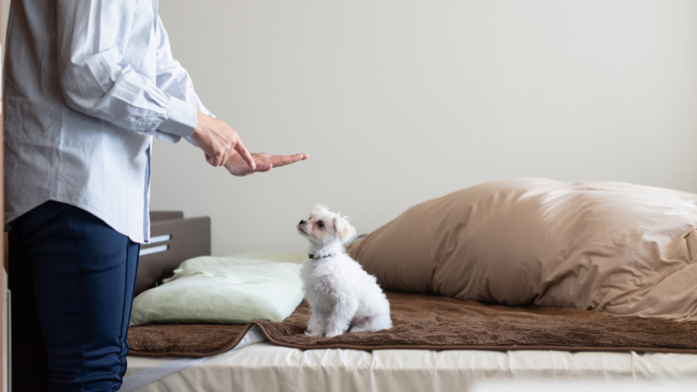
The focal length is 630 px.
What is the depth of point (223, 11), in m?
2.736
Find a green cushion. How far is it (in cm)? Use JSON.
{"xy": [225, 290], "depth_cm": 155.8}
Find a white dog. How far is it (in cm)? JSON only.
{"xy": [338, 280], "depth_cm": 142.4}
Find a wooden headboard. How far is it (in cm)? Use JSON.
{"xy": [171, 246], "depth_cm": 209.2}
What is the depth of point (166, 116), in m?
0.979
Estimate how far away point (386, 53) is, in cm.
268.1
